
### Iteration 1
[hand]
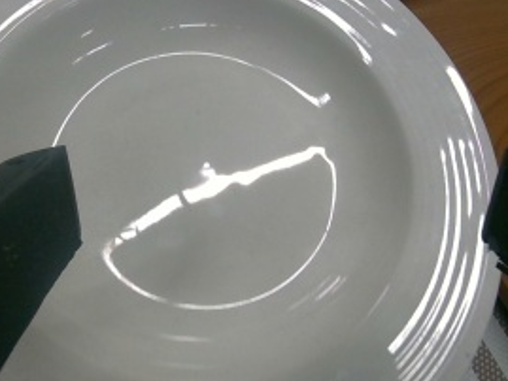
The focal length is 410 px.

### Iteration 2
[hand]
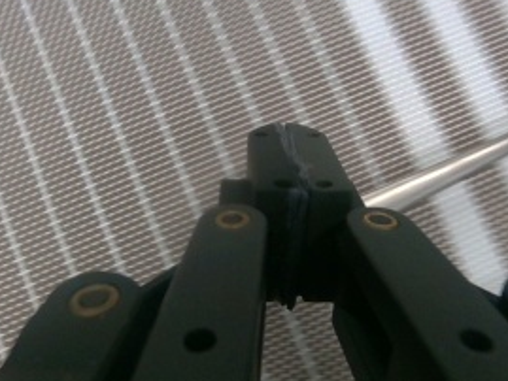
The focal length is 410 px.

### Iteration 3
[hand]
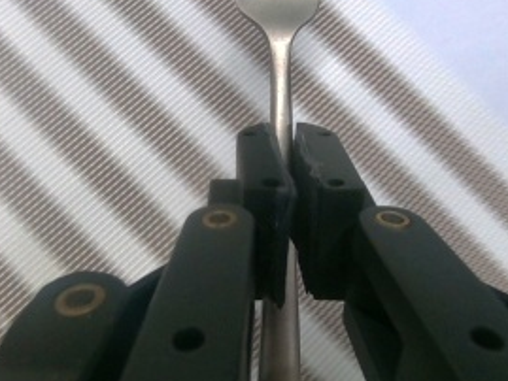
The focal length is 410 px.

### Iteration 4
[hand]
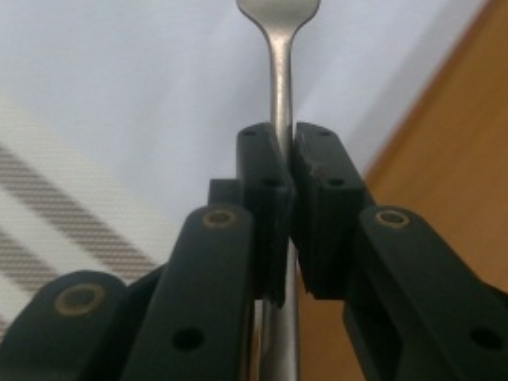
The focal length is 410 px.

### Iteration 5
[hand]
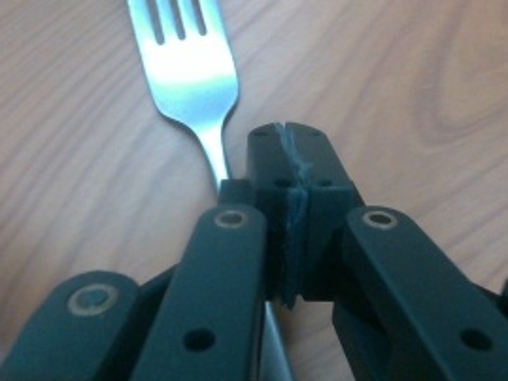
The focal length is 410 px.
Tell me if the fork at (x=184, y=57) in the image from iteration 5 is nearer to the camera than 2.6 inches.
no

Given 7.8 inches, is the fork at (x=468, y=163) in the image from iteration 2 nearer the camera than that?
yes

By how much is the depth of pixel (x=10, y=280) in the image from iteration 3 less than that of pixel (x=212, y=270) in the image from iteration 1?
1.0 inches

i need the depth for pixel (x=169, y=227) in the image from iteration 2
4.6 inches

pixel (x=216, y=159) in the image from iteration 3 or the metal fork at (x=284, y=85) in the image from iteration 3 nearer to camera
the metal fork at (x=284, y=85) in the image from iteration 3

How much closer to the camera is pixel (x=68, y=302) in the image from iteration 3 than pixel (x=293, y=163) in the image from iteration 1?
4.3 inches

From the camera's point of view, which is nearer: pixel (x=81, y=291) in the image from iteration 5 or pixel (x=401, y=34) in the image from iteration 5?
pixel (x=81, y=291) in the image from iteration 5

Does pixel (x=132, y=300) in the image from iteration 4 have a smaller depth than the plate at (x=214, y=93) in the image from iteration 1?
yes

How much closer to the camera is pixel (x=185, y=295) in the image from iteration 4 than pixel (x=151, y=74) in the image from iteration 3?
3.0 inches

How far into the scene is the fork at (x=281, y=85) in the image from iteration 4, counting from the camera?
4.2 inches

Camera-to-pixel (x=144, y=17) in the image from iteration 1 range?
6.7 inches

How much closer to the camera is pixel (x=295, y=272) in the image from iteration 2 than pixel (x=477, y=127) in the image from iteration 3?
2.0 inches

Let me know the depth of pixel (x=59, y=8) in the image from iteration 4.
6.0 inches

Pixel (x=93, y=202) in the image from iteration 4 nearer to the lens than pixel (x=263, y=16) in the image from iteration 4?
no

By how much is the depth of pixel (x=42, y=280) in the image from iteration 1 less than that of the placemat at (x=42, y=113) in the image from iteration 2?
1.8 inches

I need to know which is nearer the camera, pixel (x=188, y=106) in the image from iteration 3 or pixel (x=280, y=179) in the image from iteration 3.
pixel (x=280, y=179) in the image from iteration 3

